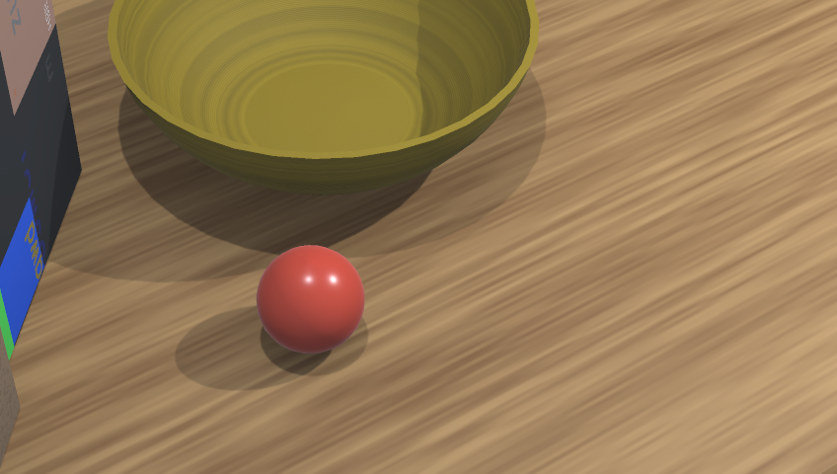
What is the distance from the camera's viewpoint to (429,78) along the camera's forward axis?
1.914ft

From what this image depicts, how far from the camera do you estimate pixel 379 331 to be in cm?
49.8

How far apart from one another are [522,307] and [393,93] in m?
0.116

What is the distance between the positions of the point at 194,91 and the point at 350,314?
0.136m

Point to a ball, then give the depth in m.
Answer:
(310, 299), 0.467 m

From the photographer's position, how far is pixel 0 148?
0.461 meters

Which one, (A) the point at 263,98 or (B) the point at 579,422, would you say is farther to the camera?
(A) the point at 263,98

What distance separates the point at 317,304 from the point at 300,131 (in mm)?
113

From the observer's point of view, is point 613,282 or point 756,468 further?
point 613,282

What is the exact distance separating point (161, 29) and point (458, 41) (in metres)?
0.111

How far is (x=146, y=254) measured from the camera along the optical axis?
0.522 meters

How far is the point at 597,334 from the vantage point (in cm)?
49.9

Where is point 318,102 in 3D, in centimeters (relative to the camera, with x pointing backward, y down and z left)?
(-57.6, -5.1, 3.8)

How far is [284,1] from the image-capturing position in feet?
1.966

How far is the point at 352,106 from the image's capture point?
22.63 inches

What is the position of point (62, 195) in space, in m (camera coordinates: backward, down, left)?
(-0.529, -0.014, 0.123)

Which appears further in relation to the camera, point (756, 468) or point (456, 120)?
point (456, 120)

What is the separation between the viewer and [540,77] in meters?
0.596
